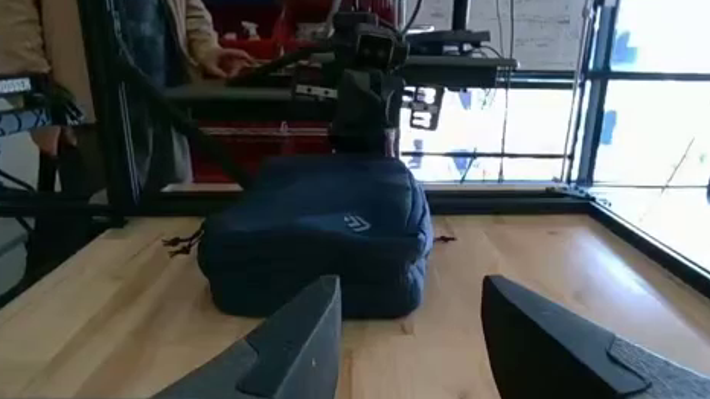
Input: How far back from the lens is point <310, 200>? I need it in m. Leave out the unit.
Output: 0.541
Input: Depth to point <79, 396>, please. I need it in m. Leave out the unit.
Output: 0.356
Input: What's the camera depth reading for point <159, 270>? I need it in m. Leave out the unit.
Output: 0.570
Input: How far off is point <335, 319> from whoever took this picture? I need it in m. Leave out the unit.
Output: 0.092
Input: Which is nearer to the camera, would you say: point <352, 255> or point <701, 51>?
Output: point <352, 255>
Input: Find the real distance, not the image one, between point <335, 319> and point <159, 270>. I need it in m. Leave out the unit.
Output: 0.531
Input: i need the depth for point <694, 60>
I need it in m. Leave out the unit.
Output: 3.013
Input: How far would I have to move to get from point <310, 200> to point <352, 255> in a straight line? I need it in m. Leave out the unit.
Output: 0.108
